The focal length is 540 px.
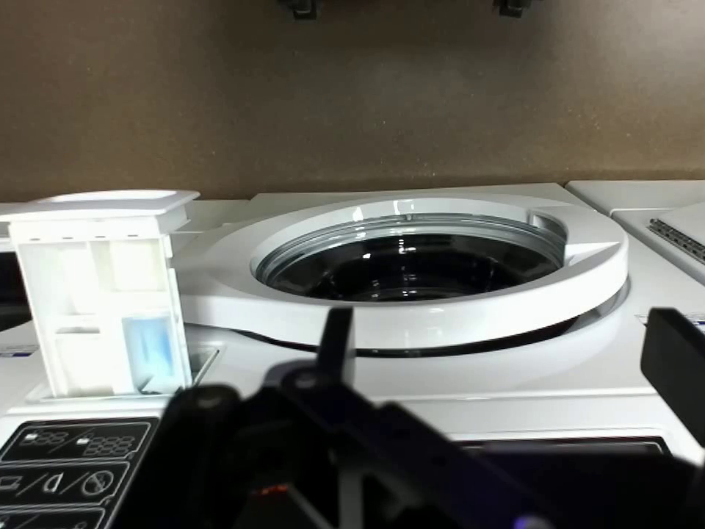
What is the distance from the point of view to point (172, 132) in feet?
4.05

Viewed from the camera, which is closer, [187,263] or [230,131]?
[187,263]

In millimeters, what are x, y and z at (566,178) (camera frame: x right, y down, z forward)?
(469, -189, 1147)

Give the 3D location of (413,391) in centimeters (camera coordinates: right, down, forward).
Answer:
(5.1, 10.7, 45.1)

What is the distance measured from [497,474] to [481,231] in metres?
0.70

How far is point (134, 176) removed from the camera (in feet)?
4.16

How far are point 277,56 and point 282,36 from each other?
41 millimetres

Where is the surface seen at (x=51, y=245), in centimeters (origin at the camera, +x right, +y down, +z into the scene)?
(-23.5, -1.5, 44.6)

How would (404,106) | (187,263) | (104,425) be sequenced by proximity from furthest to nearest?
(404,106) > (187,263) > (104,425)

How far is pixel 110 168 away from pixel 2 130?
24.1cm

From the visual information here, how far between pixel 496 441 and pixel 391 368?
12.9cm

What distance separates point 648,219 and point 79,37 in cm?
118.0

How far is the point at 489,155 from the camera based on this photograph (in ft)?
3.80

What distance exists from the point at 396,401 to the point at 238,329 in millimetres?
195

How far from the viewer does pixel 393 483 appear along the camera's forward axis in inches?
3.30

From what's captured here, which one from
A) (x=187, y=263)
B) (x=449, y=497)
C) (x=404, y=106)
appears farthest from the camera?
(x=404, y=106)

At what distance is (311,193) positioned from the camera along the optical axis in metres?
1.22

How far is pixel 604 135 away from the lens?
3.650 ft

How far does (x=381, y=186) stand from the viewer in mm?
1212

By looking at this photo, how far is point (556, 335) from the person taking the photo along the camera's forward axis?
530 millimetres

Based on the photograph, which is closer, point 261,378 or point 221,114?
point 261,378

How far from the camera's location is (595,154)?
3.690ft

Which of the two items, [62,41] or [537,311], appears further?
[62,41]
